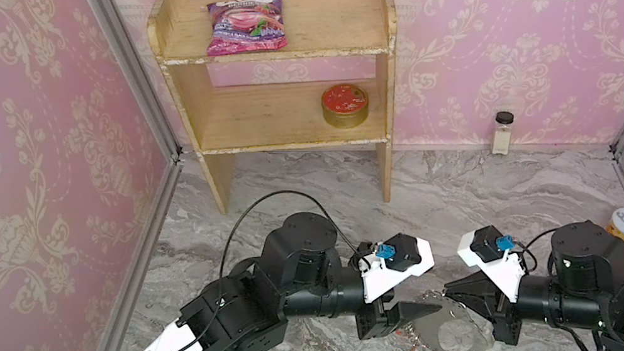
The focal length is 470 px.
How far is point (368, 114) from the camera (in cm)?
100.4
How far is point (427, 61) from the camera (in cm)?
107.0
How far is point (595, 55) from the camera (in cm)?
106.0
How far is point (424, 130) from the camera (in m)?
1.235
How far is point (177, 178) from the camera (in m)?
1.194
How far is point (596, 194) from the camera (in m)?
1.137
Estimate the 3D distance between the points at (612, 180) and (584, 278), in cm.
79.6
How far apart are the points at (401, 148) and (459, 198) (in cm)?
23.3
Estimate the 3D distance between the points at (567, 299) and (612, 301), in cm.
6.1
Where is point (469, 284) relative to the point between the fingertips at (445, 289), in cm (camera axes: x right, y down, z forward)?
2.4, -1.5, -4.1
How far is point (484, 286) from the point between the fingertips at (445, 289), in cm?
7.6
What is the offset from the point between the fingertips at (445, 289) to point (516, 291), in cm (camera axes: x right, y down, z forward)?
7.2, -1.4, -7.9
